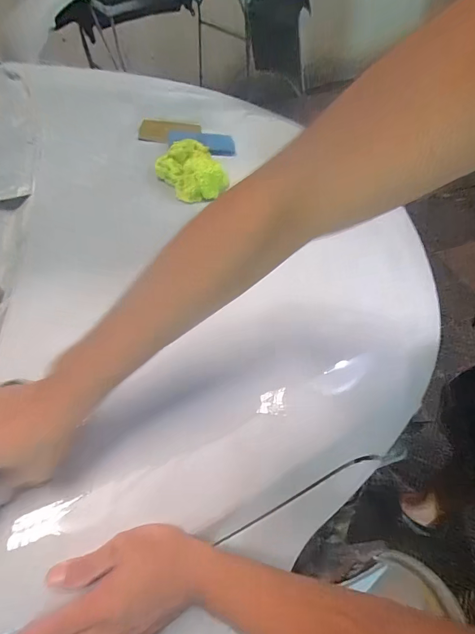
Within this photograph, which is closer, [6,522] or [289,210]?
[289,210]

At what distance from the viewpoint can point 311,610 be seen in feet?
0.766

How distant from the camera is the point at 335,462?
0.434 m

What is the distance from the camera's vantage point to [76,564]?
294 mm

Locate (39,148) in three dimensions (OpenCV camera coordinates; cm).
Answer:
(-36.8, -31.2, 62.6)

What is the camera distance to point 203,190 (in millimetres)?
598

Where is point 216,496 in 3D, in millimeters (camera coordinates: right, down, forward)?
(-22, 187, 351)

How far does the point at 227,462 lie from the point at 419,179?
321mm

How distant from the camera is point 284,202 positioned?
0.224 meters

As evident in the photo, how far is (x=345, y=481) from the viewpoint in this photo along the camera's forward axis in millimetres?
436

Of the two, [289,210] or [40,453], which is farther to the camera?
[40,453]

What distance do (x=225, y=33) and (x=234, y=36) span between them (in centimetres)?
4.9

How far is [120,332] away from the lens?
0.280 metres

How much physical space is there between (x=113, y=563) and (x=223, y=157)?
0.709m

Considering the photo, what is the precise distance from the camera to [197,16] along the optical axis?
1.625 m

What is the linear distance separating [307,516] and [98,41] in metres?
1.707

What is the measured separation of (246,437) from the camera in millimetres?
394

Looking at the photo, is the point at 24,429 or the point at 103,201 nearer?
the point at 24,429

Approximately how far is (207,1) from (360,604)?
187.8 cm

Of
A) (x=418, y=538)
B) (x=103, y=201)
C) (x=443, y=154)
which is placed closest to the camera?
(x=443, y=154)

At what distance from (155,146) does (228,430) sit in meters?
0.581

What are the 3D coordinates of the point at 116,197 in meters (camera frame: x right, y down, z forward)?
(-0.213, -0.211, 0.593)

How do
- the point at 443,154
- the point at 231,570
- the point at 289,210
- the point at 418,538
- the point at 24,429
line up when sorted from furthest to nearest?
1. the point at 418,538
2. the point at 231,570
3. the point at 24,429
4. the point at 289,210
5. the point at 443,154
